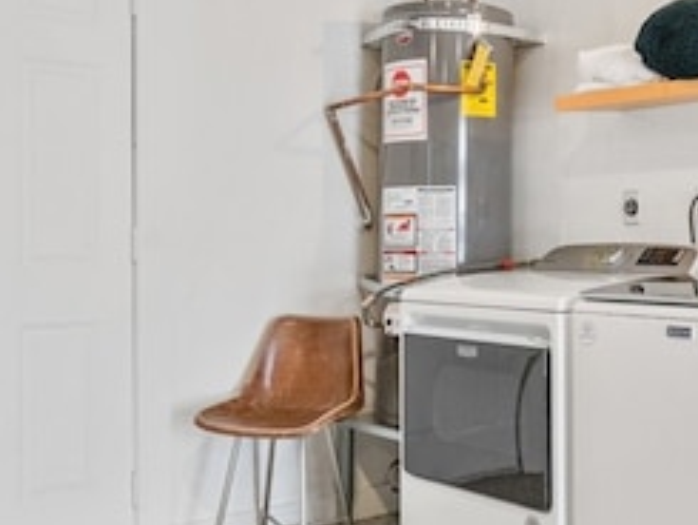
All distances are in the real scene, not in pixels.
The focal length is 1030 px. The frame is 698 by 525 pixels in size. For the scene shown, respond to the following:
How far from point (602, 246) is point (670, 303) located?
104 centimetres

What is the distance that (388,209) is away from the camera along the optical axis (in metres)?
3.53

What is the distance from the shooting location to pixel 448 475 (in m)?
2.80

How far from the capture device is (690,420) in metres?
2.10

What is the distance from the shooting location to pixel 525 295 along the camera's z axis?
2.54 meters

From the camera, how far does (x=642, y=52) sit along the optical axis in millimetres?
2845

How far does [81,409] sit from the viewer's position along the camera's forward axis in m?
3.36

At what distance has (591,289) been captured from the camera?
2.44 m

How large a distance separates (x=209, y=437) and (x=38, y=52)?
1325 millimetres

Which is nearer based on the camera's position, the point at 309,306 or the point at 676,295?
the point at 676,295

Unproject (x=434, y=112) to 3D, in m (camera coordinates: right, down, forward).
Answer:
(0.29, -0.50, 3.44)

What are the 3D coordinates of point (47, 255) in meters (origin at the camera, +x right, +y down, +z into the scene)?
(-0.88, -0.02, 3.29)

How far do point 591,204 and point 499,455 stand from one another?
42.0 inches

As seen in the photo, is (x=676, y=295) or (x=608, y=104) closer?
(x=676, y=295)

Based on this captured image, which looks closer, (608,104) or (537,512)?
(537,512)

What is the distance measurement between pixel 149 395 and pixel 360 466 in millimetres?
844

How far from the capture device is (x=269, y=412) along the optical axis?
3381mm

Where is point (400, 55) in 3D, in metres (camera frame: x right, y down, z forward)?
(0.18, -0.70, 3.51)

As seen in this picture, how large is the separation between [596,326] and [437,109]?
1306 mm

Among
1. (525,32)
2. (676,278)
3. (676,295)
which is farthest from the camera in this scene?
(525,32)

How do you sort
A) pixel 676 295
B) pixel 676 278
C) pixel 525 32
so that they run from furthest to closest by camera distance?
1. pixel 525 32
2. pixel 676 278
3. pixel 676 295

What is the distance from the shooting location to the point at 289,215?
3.70 meters

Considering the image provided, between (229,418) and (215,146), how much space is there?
2.97 ft
